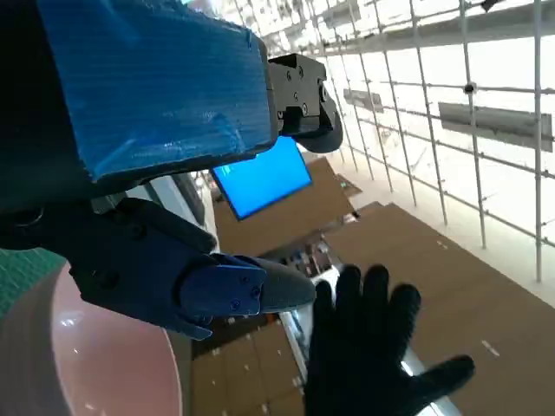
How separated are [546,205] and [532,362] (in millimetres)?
1217

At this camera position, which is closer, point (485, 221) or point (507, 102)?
point (507, 102)

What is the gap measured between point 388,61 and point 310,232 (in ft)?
6.224

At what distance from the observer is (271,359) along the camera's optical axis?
2362 mm

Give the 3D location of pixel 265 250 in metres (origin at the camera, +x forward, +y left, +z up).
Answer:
(3.683, 0.114, -0.431)

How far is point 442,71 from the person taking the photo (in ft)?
8.873

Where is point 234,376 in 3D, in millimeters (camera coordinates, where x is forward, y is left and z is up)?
(2312, 285, -1138)

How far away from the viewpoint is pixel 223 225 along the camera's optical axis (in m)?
3.785

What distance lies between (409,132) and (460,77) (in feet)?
3.170

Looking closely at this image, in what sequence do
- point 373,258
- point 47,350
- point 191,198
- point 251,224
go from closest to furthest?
1. point 47,350
2. point 191,198
3. point 373,258
4. point 251,224

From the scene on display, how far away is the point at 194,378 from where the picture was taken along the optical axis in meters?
2.386

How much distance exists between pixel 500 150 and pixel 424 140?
0.852 metres

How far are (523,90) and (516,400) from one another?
1813 millimetres

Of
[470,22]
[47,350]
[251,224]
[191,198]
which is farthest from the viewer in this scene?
[251,224]

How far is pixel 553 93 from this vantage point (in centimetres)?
201.1

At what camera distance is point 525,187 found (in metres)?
2.528

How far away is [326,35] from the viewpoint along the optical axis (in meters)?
4.135

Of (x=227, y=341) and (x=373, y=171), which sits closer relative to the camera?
(x=227, y=341)

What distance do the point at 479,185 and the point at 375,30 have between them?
5.735 feet

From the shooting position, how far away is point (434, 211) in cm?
367.3

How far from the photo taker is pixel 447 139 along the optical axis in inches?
119.87

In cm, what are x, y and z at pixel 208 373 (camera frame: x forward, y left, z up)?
(238.4, 47.8, -115.6)

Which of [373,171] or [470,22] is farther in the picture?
[373,171]
